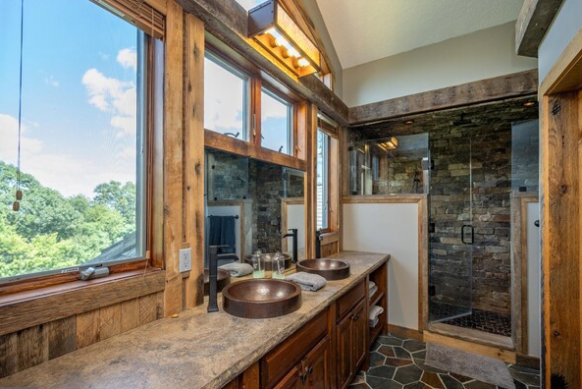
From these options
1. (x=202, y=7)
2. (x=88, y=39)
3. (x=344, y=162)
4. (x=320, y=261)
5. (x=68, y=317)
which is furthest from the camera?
(x=344, y=162)

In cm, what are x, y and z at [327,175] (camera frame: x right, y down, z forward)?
(40, -21, 306)

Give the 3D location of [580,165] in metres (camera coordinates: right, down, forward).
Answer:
(1.56, -0.15, 1.52)

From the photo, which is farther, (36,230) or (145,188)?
(145,188)

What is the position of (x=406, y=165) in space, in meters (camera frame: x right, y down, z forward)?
(1.26, -0.31, 3.05)

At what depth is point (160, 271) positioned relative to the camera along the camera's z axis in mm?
1201

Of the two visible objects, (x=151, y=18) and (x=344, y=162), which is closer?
(x=151, y=18)

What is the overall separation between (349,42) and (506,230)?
283 centimetres

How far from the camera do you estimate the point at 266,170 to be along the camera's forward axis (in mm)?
2014

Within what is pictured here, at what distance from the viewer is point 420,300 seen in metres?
2.78

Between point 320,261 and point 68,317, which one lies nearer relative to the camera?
point 68,317

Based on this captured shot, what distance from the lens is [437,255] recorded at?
3658 mm

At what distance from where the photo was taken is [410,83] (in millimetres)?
2859

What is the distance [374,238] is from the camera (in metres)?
3.03

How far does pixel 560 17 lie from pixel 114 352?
2547 mm

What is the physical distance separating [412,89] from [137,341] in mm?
3036

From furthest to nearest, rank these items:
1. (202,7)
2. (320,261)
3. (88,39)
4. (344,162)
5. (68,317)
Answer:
1. (344,162)
2. (320,261)
3. (202,7)
4. (88,39)
5. (68,317)

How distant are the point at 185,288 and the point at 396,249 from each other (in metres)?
2.28

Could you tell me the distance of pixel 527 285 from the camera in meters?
2.37

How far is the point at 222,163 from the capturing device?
5.36 feet

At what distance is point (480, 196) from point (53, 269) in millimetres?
4052

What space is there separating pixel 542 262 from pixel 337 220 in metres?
1.75

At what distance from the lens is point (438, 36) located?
2704 millimetres
